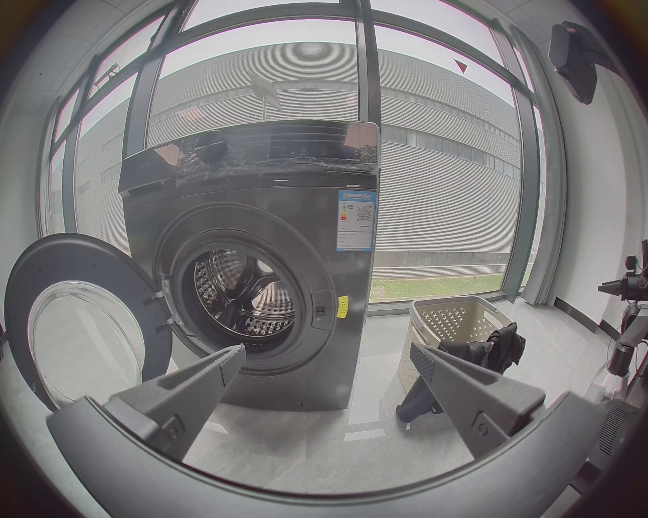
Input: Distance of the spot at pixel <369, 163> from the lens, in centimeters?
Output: Looks like 26.9 centimeters.
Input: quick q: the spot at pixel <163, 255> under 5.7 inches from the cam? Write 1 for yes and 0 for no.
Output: 0
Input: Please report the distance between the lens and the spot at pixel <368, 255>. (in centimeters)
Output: I'd estimate 33.1 centimeters.
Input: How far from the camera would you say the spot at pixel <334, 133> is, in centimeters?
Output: Roughly 25.9 centimeters from the viewpoint.
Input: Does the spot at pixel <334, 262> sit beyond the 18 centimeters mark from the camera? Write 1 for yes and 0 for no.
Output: 1
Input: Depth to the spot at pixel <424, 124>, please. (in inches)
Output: It's 31.2 inches away.
